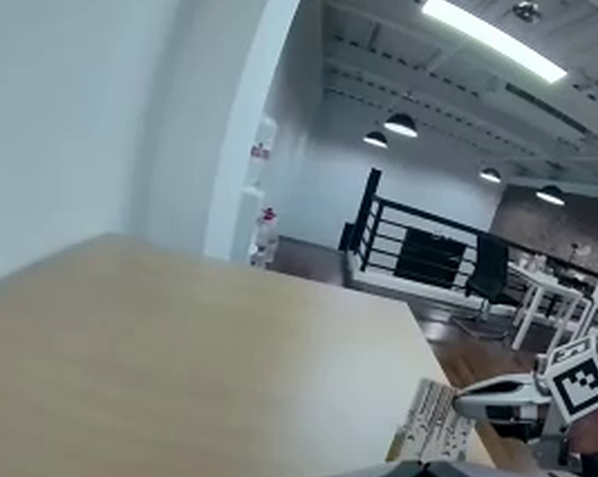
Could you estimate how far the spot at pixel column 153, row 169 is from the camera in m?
1.37
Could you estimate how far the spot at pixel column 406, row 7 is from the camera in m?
3.15
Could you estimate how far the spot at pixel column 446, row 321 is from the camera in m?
3.17
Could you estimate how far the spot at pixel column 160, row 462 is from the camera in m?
0.37
